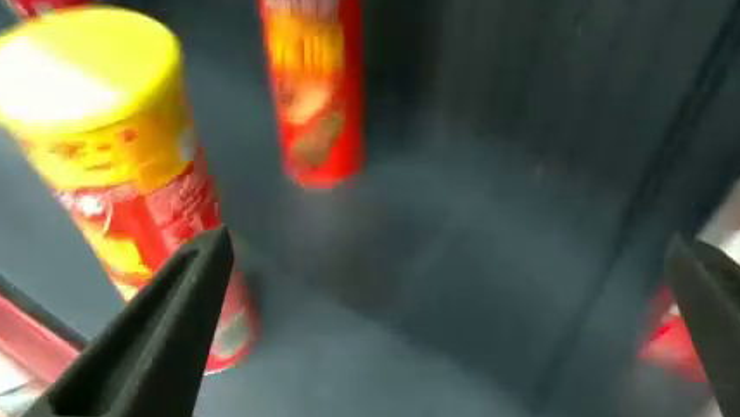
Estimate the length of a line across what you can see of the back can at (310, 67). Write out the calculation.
Real size ≈ 6.8 cm
Endpoints: (268, 70), (363, 65)
Size in pixels = √((363 - 268)² + (70 - 65)²) = 95 px
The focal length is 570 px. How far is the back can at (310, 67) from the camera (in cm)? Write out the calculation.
Distance from the camera = focal length · real size / size in pixels = 570 · 6.8 / 95 = 40.8 cm
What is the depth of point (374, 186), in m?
0.470
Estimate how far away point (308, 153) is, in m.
0.445
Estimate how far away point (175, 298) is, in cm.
9.5
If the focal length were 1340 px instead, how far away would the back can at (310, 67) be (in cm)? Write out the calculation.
Distance from the camera = focal length · real size / size in pixels = 1340 · 6.8 / 95 = 95.9 cm
